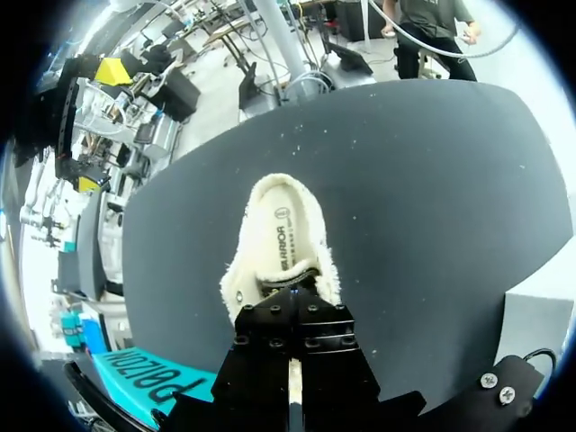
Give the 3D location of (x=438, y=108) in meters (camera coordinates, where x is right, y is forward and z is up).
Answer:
(0.225, 0.191, 0.175)

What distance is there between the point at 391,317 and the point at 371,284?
0.047 meters

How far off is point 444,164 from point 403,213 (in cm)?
9.5

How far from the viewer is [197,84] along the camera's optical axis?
1.859 m

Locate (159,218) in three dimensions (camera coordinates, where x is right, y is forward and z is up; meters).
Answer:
(-0.276, 0.321, 0.006)

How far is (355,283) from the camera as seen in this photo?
7.60 inches

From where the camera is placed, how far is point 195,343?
0.786 feet

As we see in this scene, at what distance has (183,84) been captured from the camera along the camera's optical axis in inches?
56.05

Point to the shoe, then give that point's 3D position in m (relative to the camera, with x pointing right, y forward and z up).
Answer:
[283, 237], at (-0.011, 0.201, -0.017)

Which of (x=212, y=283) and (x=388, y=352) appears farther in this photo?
(x=212, y=283)

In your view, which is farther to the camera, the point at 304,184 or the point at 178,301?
the point at 178,301

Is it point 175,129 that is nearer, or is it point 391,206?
point 391,206

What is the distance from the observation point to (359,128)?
0.225 m

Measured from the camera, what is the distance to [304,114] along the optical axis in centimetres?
25.6

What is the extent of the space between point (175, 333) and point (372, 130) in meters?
0.466

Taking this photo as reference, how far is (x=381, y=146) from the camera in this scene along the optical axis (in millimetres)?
211

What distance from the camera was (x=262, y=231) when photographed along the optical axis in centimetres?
19.6

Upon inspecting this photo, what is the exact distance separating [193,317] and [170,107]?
2.138 m
